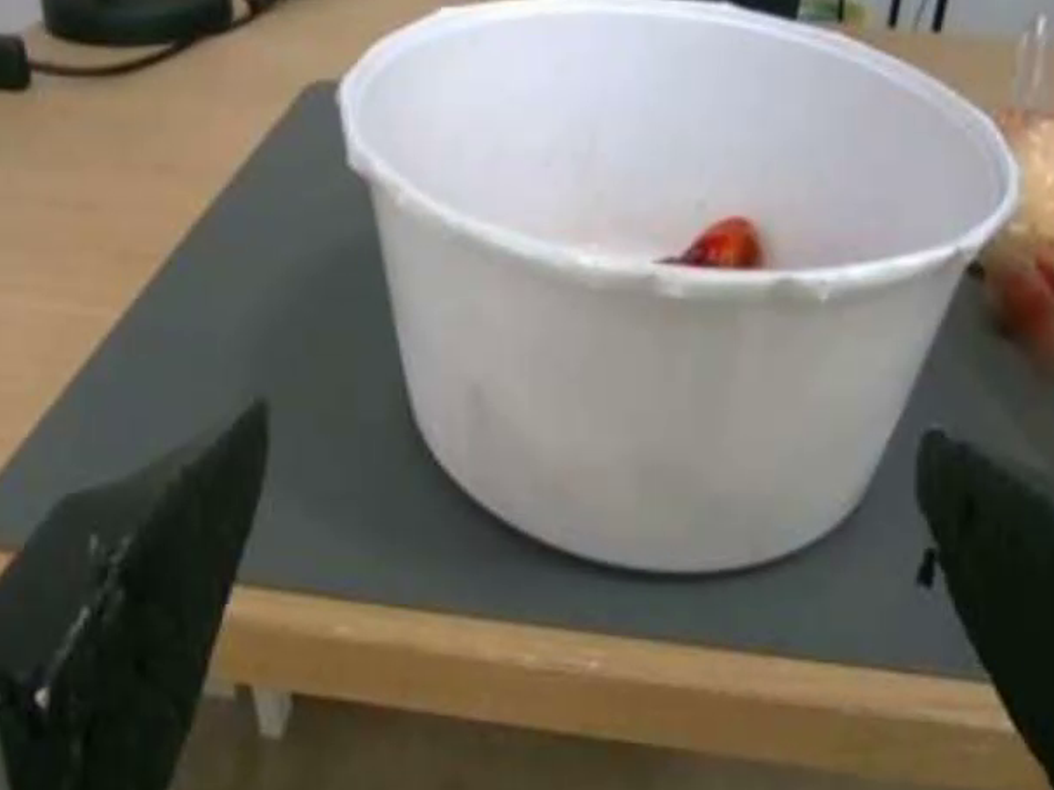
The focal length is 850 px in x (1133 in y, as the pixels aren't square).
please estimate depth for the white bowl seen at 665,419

The white bowl seen at 665,419 sits about 9.9 inches away.

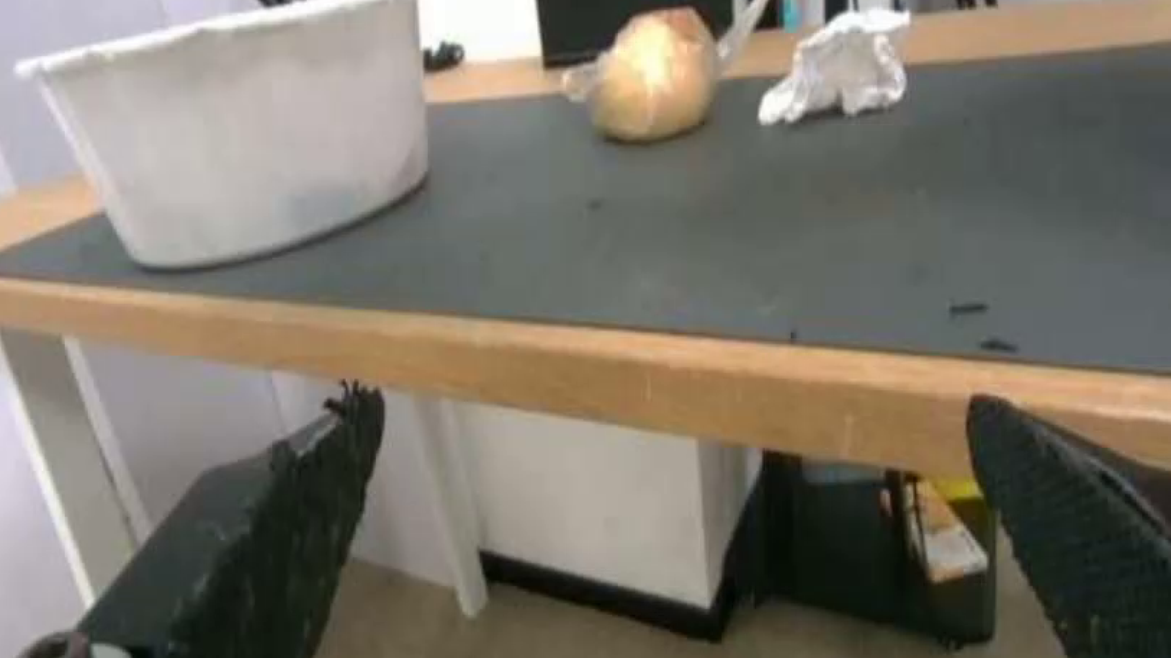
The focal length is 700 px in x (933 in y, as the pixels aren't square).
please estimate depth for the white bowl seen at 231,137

The white bowl seen at 231,137 sits about 14.6 inches away.

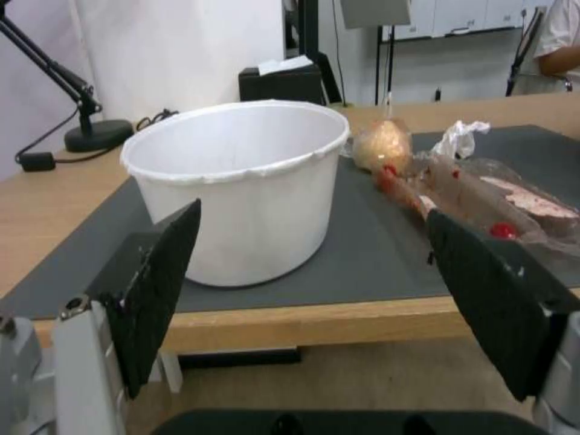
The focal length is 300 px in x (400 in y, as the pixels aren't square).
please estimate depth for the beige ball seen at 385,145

The beige ball seen at 385,145 sits about 17.5 inches away.

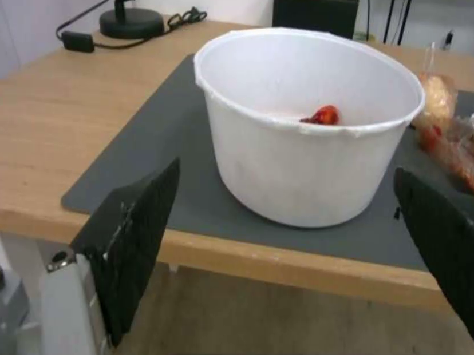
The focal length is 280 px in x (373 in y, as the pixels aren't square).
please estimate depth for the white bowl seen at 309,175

The white bowl seen at 309,175 sits about 9.5 inches away.

